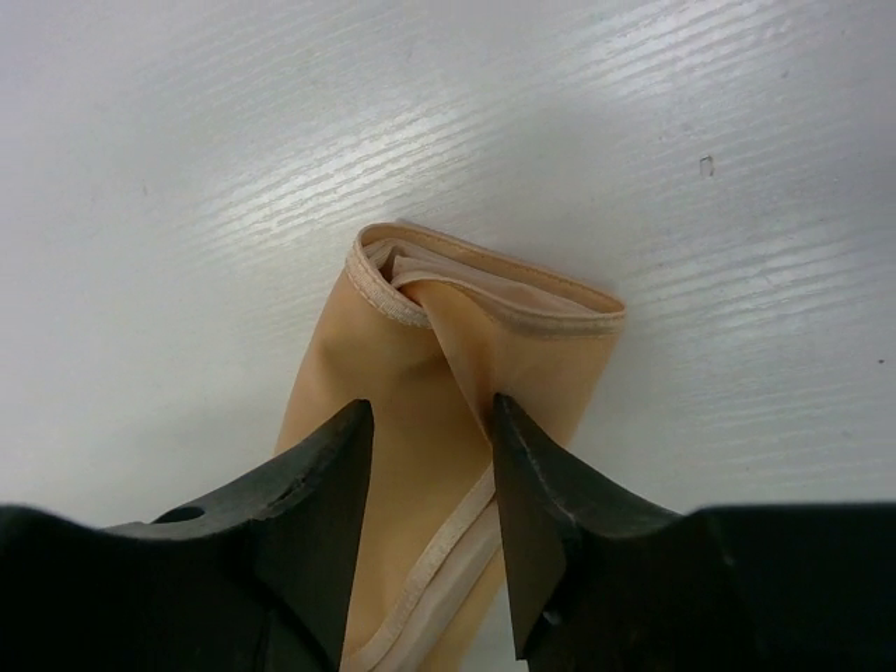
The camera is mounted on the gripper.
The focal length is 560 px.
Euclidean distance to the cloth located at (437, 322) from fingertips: 1 in.
